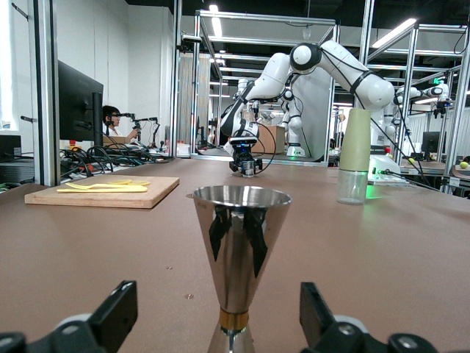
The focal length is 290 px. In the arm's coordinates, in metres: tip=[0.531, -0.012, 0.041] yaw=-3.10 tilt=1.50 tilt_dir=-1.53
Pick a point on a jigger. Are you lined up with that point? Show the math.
Jigger: pixel (240, 217)
Where the gripper would land if lowered vertically: (219, 287)
Error right in the picture ≈ 0.009 m
Error up in the picture ≈ -0.037 m (measured parallel to the ground, though from here the point appears above the landing spot)
Picture right, in the arm's axes = (cos(yaw), sin(yaw)) = (cos(-3.10), sin(-3.10)) = (-0.999, -0.042)
Picture up, in the arm's axes = (-sin(yaw), cos(yaw)) = (0.042, -0.999)
Move = error right · picture right + error up · picture up = 0.009 · (-0.999, -0.042) + (-0.037) · (0.042, -0.999) = (-0.011, 0.037) m
New position = tip + move = (0.531, -0.012) + (-0.011, 0.037) = (0.520, 0.025) m
Length of the move = √((-0.011)² + 0.037²) = 0.039 m
Lined up (within 0.02 m)? 0.039 ≥ 0.02, so no
